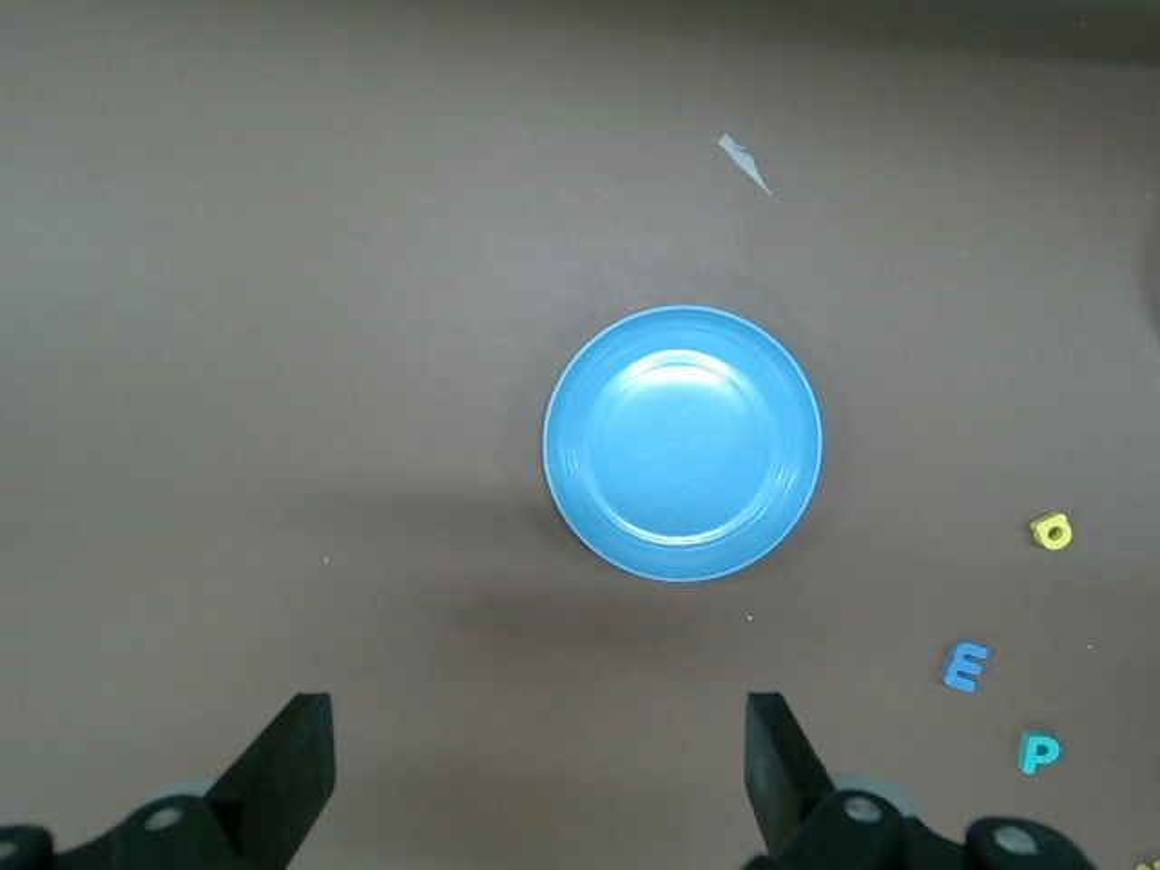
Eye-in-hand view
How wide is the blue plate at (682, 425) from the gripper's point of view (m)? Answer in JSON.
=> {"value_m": 0.198}
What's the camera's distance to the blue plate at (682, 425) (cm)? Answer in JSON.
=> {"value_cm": 51.7}
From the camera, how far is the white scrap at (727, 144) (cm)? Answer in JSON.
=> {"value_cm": 50.4}
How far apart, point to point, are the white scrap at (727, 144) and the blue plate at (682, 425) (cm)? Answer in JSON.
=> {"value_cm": 20.5}
